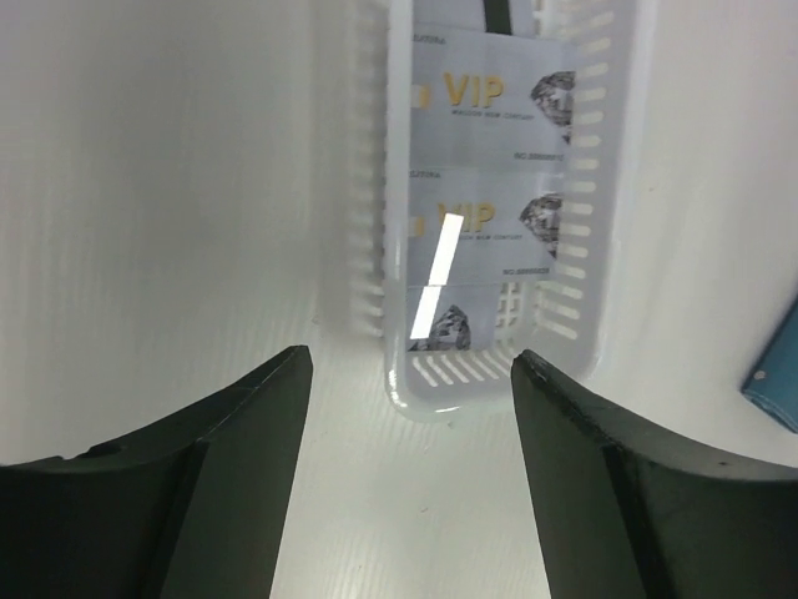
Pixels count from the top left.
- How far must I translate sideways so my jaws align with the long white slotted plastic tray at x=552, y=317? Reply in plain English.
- To be in line with the long white slotted plastic tray, the fingertips should slide 7.4 cm to the right.
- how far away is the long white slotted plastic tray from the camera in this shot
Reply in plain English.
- The z-distance from the camera to the long white slotted plastic tray is 25.1 cm.
